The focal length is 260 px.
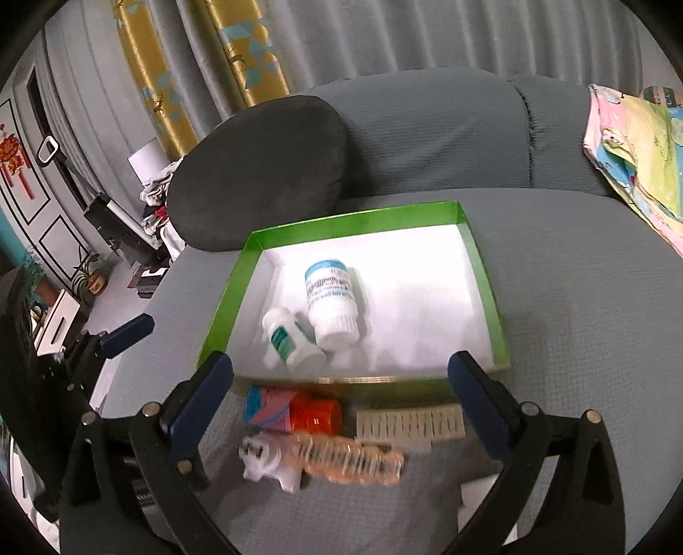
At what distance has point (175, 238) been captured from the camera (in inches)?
24.79

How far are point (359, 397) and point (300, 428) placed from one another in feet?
0.182

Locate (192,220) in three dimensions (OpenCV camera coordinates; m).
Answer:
(-0.282, -0.111, 0.424)

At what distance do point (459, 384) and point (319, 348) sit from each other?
0.573 feet

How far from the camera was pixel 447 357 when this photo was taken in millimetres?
232

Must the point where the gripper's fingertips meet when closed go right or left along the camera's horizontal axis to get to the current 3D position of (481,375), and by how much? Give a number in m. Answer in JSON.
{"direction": "right", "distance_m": 0.051}

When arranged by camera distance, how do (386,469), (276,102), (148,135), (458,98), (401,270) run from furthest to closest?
(148,135) > (276,102) > (458,98) > (401,270) > (386,469)

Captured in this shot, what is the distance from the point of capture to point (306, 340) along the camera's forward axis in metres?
0.251

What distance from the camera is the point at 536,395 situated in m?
0.176

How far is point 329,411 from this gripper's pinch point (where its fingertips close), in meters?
0.095

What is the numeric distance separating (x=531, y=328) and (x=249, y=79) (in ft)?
3.387

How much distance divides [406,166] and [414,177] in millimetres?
26

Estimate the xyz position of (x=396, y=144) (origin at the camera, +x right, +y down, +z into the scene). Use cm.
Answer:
(9.9, -24.8, 43.2)

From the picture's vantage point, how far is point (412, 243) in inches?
12.66

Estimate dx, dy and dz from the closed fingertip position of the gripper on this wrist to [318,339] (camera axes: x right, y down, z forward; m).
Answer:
(-0.025, 0.021, 0.121)

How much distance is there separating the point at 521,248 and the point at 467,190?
0.541ft

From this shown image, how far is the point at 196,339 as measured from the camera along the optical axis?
330 millimetres

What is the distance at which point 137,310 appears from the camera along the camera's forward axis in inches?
45.93

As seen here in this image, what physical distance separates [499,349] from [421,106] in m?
0.432

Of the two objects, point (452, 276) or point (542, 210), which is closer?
point (452, 276)

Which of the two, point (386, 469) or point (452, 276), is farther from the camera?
point (452, 276)

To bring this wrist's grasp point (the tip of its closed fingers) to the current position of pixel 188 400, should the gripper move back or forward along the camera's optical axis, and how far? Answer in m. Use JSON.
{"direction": "back", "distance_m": 0.060}

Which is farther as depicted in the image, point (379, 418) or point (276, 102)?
point (276, 102)

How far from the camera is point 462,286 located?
279 millimetres

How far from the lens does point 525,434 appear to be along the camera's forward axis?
5.2cm

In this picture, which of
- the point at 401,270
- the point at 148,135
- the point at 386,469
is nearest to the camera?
the point at 386,469

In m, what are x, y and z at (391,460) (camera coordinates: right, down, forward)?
(0.039, 0.146, 0.174)
